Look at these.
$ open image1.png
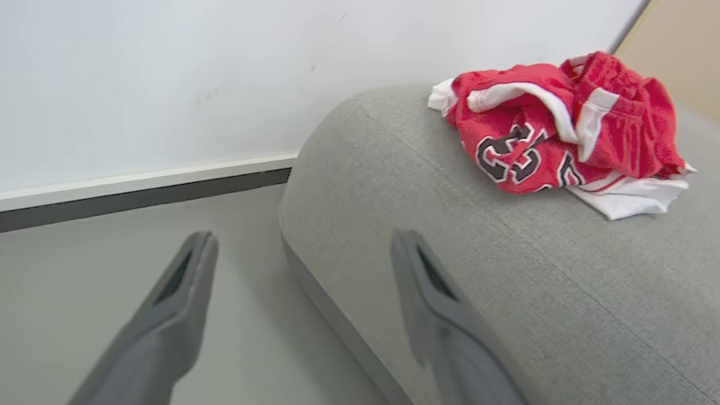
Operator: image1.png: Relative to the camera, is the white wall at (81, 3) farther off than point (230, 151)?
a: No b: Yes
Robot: a
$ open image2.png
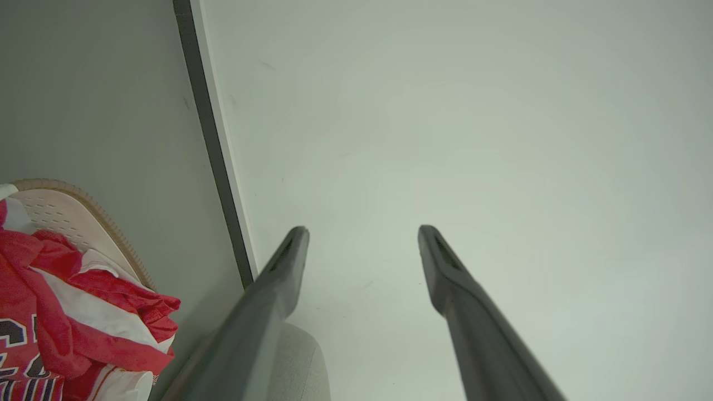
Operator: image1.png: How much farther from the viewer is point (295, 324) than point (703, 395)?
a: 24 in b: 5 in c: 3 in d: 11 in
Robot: d
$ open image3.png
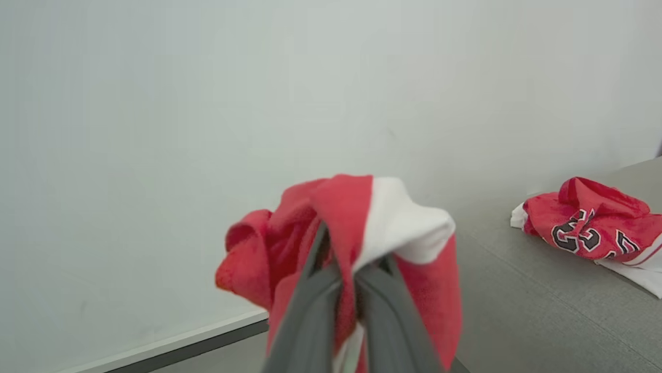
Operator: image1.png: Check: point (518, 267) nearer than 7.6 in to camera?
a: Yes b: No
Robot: b
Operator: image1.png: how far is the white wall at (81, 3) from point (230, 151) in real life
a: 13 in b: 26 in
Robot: a
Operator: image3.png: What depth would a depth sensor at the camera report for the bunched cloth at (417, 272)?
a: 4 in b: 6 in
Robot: a
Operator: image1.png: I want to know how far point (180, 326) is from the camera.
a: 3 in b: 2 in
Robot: a
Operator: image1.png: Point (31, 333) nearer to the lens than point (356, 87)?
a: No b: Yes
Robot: b
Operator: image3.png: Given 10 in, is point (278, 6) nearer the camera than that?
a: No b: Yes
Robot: a
